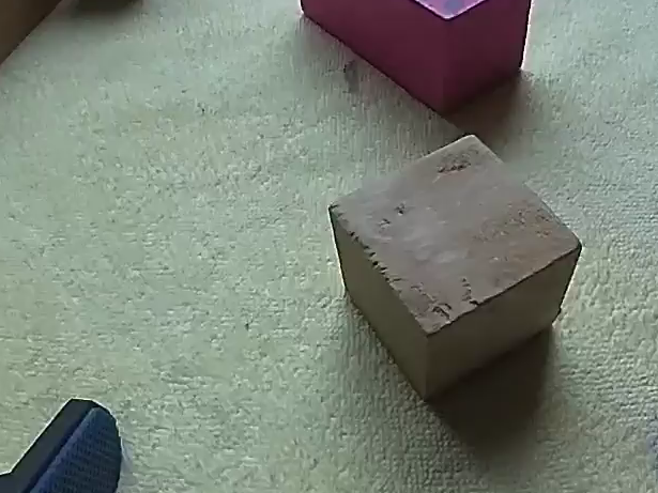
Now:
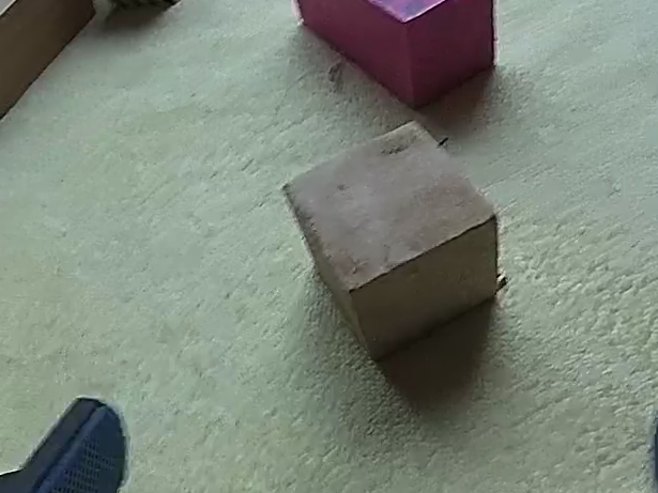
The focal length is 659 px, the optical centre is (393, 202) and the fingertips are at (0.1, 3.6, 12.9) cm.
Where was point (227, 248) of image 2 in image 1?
[240, 272]
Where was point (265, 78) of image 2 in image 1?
[268, 75]
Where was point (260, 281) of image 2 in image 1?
[284, 311]
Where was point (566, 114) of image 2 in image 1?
[601, 128]
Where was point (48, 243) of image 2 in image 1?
[25, 260]
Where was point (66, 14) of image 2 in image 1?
out of view
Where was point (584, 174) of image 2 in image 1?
[626, 193]
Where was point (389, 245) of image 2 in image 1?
[468, 280]
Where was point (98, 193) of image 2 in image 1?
[80, 202]
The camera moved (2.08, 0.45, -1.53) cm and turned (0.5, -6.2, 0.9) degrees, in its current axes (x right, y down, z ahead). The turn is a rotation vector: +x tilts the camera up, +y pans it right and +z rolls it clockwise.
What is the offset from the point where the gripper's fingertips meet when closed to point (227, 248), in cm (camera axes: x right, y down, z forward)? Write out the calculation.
In image 1: (240, 272)
Lens distortion: small
Without the rotation = (240, 272) rotated by (-0.5, 6.2, -0.9) degrees = (315, 278)
Shift in x = 315 - 227 = 88 px
Pixels from centre = 315 - 393 = -78 px
Depth = (focal length · move right - pixels from centre · move ahead) / shift = (659 · 2.08 - (-78) · (-1.53)) / 88 = (1370.72 - 119.34) / 88 = 1251.38 / 88 = 14.2 cm
Right of the camera = (x - centre x) · depth / focal length = (227 - 393) · 14.2 / 659 = -3.6 cm
Down from the camera = (y - centre y) · depth / focal length = (248 - 202) · 14.2 / 659 = 1.0 cm
From the fingertips = (right, down, depth) - fingertips = (-3.6, 1.0, 14.2) - (0.1, 3.6, 12.9) = (-3.7, -2.6, 1.3) cm
Between the fingers? no
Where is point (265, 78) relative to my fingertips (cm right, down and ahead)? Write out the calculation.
In image 1: (268, 75)
Lens distortion: small
Without the rotation = (268, 75) rotated by (-0.5, 6.2, -0.9) degrees = (339, 84)
Shift in x = 339 - 265 = 74 px
Pixels from centre = 339 - 393 = -54 px
Depth = (focal length · move right - pixels from centre · move ahead) / shift = (659 · 2.08 - (-54) · (-1.53)) / 74 = (1370.72 - 82.62) / 74 = 1288.1 / 74 = 17.4 cm
Right of the camera = (x - centre x) · depth / focal length = (265 - 393) · 17.4 / 659 = -3.4 cm
Down from the camera = (y - centre y) · depth / focal length = (78 - 202) · 17.4 / 659 = -3.3 cm
From the fingertips = (right, down, depth) - fingertips = (-3.4, -3.3, 17.4) - (0.1, 3.6, 12.9) = (-3.5, -6.9, 4.5) cm
Between the fingers? no
